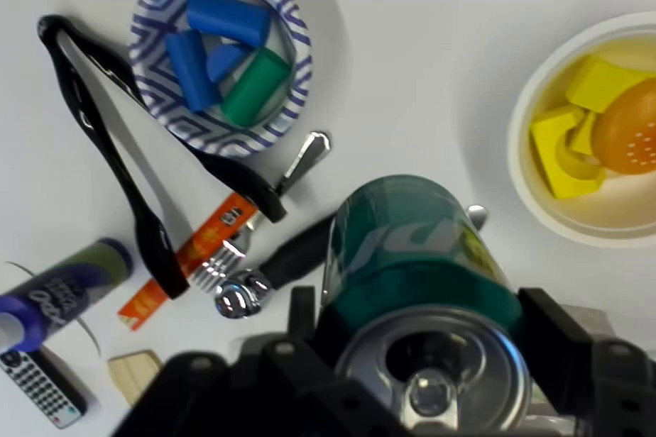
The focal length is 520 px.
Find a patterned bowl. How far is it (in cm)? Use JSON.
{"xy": [297, 78], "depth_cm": 39.6}
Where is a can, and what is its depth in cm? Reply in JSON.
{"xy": [407, 233], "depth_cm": 16.2}
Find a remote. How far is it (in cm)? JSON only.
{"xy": [41, 386], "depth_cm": 60.4}
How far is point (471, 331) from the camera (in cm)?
13.6
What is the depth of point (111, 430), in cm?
63.5
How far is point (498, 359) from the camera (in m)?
0.138
